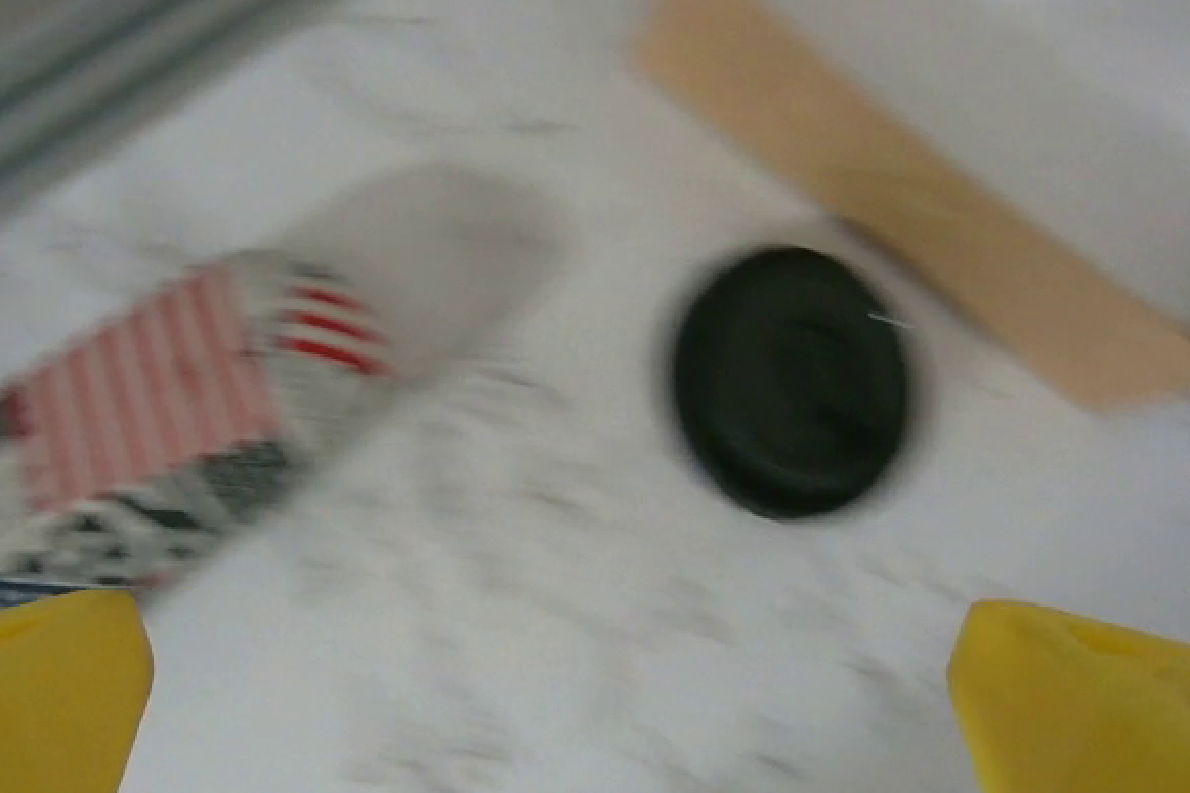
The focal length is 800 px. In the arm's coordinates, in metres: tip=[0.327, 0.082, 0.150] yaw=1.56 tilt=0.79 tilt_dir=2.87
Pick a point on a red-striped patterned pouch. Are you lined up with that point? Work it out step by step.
Red-striped patterned pouch: pixel (158, 416)
Going straight down, the gripper lands at: (429, 607)
Gap right in the image ≈ -0.069 m
Gap up in the image ≈ 0.043 m
Image right, in the arm's axes = (cos(yaw), sin(yaw)) = (cos(1.56), sin(1.56)) = (0.011, 1.000)
Image up, in the arm's axes = (-sin(yaw), cos(yaw)) = (-1.000, 0.011)
Move = gap right × image right + gap up × image up = -0.069 × (0.011, 1.000) + 0.043 × (-1.000, 0.011) = (-0.044, -0.069) m
Target = tip + move = (0.327, 0.082) + (-0.044, -0.069) = (0.283, 0.013) m
Distance to move = √((-0.044)² + (-0.069)²) = 0.082 m
Lined up (within 0.02 m)? 0.082 ≥ 0.02, so no
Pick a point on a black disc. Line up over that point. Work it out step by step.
Black disc: pixel (791, 380)
Going straight down, the gripper lands at: (429, 607)
Gap right in the image ≈ 0.103 m
Gap up in the image ≈ 0.067 m
Image right, in the arm's axes = (cos(yaw), sin(yaw)) = (cos(1.56), sin(1.56)) = (0.011, 1.000)
Image up, in the arm's axes = (-sin(yaw), cos(yaw)) = (-1.000, 0.011)
Move = gap right × image right + gap up × image up = 0.103 × (0.011, 1.000) + 0.067 × (-1.000, 0.011) = (-0.066, 0.104) m
Target = tip + move = (0.327, 0.082) + (-0.066, 0.104) = (0.261, 0.186) m
Distance to move = √((-0.066)² + 0.104²) = 0.123 m
Lined up before moving (within 0.02 m)? 0.123 ≥ 0.02, so no
